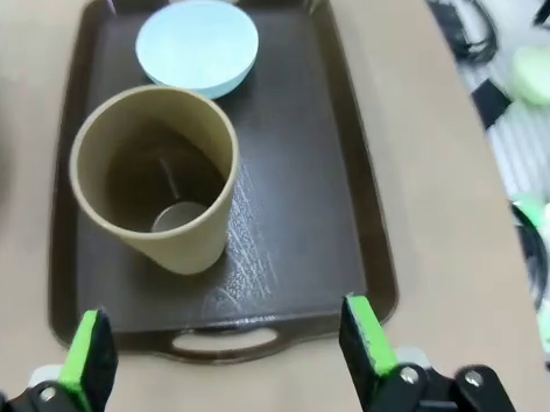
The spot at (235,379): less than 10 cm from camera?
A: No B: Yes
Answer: A: No
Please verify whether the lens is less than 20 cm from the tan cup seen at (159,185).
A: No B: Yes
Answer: A: No
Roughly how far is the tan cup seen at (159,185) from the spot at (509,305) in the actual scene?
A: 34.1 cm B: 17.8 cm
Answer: A: 34.1 cm
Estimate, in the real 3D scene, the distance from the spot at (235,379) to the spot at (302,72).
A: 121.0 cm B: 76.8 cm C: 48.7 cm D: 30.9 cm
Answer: D: 30.9 cm
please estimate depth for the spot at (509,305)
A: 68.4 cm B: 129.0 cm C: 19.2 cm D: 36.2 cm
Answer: D: 36.2 cm
